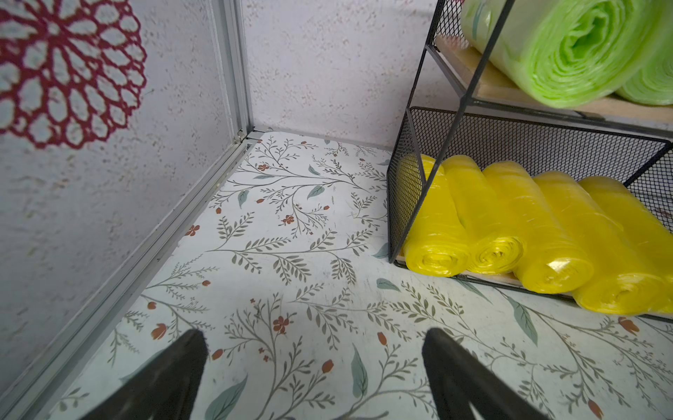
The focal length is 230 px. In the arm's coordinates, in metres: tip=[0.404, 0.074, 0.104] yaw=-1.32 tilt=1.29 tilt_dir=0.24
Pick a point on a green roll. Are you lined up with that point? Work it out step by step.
Green roll: at (575, 47)
Going straight down, the gripper lands at: (312, 398)
Offset right in the image ≈ 0.113 m
Offset up in the image ≈ 0.091 m
Image right, in the arm's axes = (cos(yaw), sin(yaw)) = (cos(-1.32), sin(-1.32)) = (0.248, -0.969)
Image up, in the arm's axes = (-sin(yaw), cos(yaw)) = (0.969, 0.248)
Move = offset right × image right + offset up × image up = 0.113 × (0.248, -0.969) + 0.091 × (0.969, 0.248) = (0.116, -0.087) m
Target = tip + move = (0.404, 0.074) + (0.116, -0.087) = (0.520, -0.013) m
Distance to move = √(0.116² + (-0.087)²) = 0.145 m
Lined up (within 0.02 m)? 0.145 ≥ 0.02, so no
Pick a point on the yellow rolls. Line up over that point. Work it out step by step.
Yellow rolls: at (546, 236)
Going straight down, the gripper lands at: (312, 398)
Offset right in the image ≈ 0.196 m
Offset up in the image ≈ 0.096 m
Image right, in the arm's axes = (cos(yaw), sin(yaw)) = (cos(-1.32), sin(-1.32)) = (0.248, -0.969)
Image up, in the arm's axes = (-sin(yaw), cos(yaw)) = (0.969, 0.248)
Move = offset right × image right + offset up × image up = 0.196 × (0.248, -0.969) + 0.096 × (0.969, 0.248) = (0.142, -0.166) m
Target = tip + move = (0.404, 0.074) + (0.142, -0.166) = (0.546, -0.092) m
Distance to move = √(0.142² + (-0.166)²) = 0.218 m
Lined up to begin with (within 0.02 m)? 0.218 ≥ 0.02, so no
